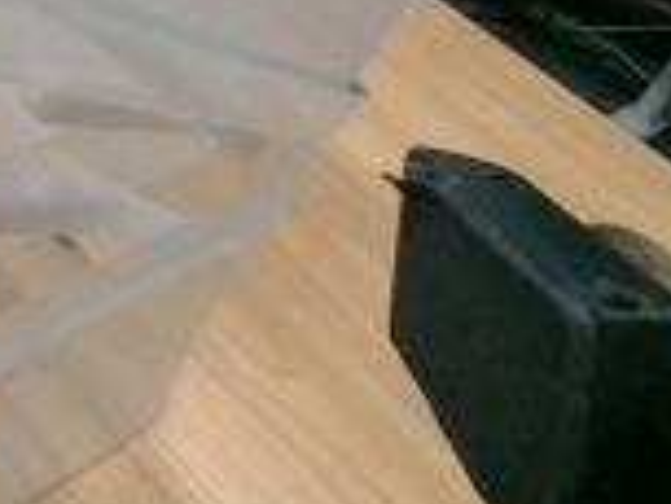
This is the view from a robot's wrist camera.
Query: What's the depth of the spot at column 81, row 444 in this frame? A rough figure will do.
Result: about 24cm
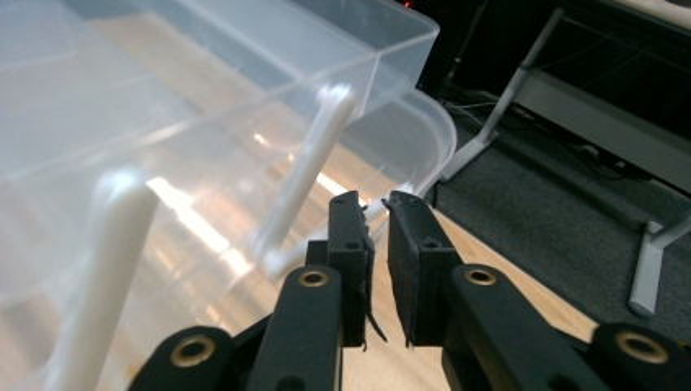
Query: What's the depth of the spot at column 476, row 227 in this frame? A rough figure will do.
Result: about 126cm
